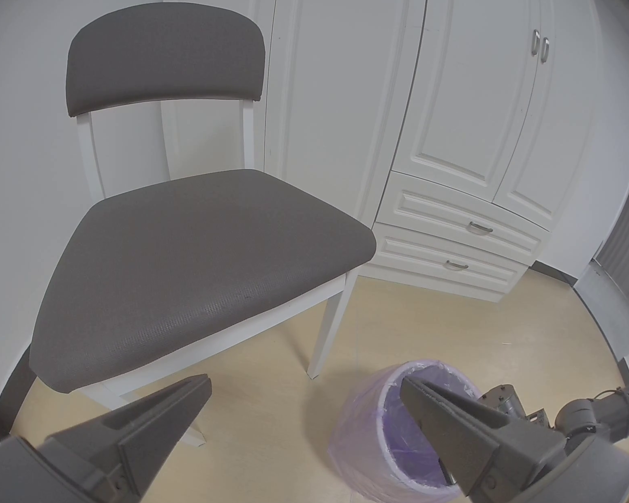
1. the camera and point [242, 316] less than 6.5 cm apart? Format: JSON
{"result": false}
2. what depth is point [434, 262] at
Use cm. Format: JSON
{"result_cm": 79.3}
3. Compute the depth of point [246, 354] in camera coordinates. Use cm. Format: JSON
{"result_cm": 53.1}
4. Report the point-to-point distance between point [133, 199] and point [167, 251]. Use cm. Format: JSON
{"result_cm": 20.4}
